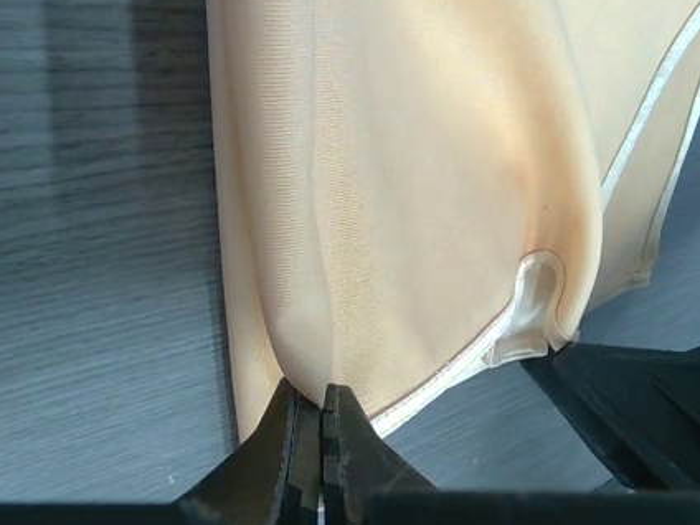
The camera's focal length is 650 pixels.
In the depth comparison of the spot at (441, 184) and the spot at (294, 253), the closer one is the spot at (294, 253).
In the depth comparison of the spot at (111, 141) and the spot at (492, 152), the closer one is the spot at (111, 141).
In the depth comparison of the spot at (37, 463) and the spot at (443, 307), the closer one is the spot at (37, 463).
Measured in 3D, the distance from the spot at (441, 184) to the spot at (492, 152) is 22 mm.
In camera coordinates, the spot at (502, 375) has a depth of 299 mm.
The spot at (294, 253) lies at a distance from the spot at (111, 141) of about 46 mm.
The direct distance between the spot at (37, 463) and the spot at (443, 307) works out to 138 mm.
